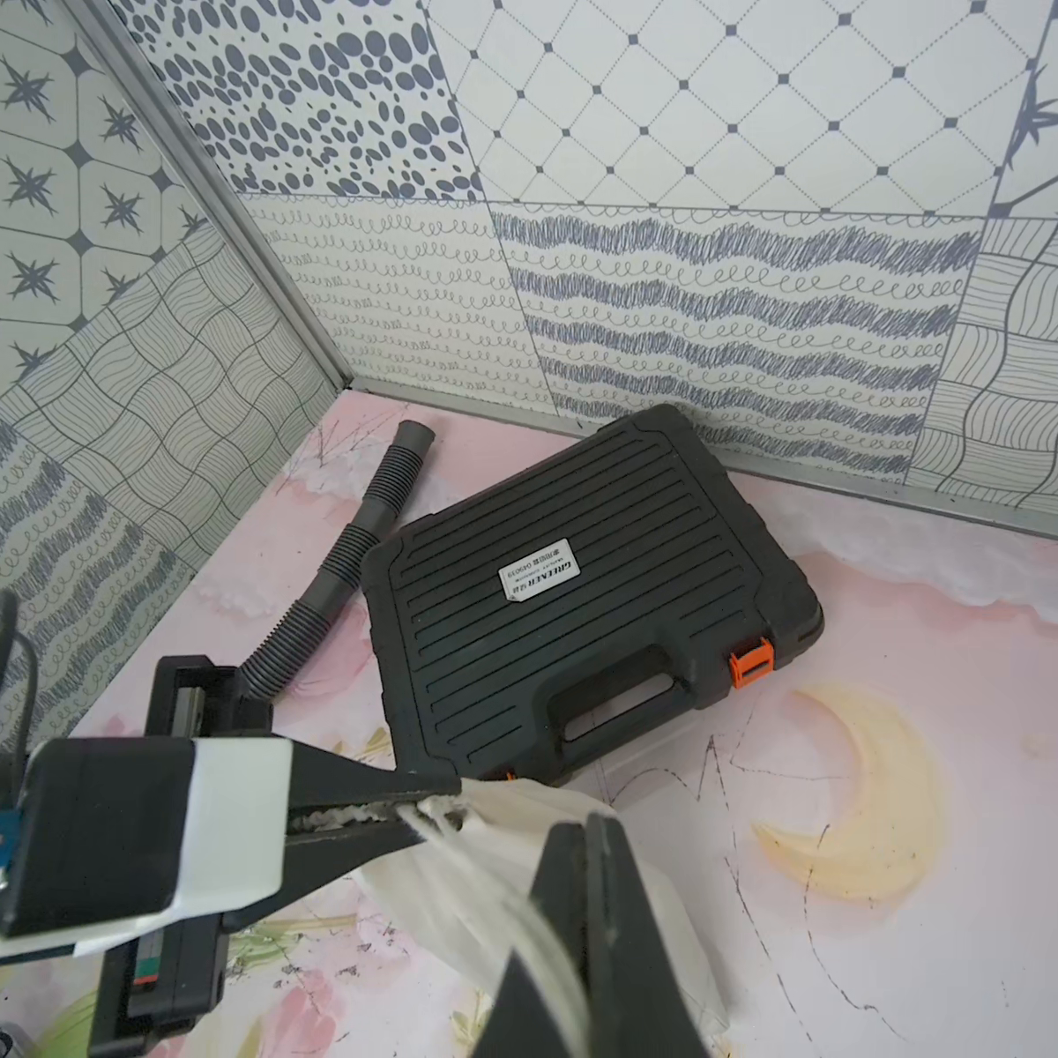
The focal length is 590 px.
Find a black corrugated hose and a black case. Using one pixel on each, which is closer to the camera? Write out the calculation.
Black corrugated hose: pixel (279, 659), depth ≈ 60.8 cm
Black case: pixel (684, 589), depth ≈ 50.2 cm
Depths: 50.2 < 60.8
Answer: black case
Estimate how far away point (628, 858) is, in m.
0.083
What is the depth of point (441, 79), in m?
0.493
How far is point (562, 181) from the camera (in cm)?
51.6
